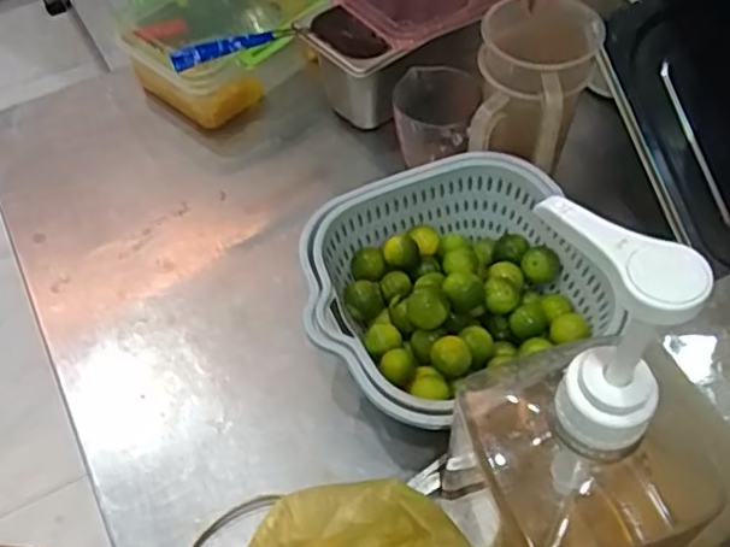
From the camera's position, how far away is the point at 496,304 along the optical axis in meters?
0.535

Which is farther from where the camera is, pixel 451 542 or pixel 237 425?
pixel 237 425

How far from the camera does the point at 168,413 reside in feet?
1.859

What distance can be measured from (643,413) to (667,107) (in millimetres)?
380

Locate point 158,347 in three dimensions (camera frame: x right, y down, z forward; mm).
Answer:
(-168, 60, 599)

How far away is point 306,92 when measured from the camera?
29.27 inches

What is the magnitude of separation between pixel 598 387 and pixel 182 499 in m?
0.331

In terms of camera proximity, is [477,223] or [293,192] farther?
[293,192]

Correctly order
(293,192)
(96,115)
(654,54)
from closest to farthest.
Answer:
(654,54)
(293,192)
(96,115)

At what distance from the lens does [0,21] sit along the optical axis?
2131 mm

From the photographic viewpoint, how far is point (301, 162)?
0.695m

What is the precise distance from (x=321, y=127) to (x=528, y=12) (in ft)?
0.748

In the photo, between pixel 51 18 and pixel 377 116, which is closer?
pixel 377 116

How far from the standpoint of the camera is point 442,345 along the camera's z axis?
501mm

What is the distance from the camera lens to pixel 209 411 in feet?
1.845

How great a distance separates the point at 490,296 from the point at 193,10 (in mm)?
463

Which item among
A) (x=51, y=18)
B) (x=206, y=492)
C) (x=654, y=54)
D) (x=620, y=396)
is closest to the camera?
(x=620, y=396)

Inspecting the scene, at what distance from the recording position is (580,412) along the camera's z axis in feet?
1.039

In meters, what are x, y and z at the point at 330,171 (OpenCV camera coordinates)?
(-0.032, -0.095, 0.685)

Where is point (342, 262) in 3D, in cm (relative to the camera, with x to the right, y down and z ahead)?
(-1.7, -0.9, 57.5)

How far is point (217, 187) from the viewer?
0.692 metres

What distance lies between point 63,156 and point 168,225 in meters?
0.160

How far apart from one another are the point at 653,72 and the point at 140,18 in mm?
512
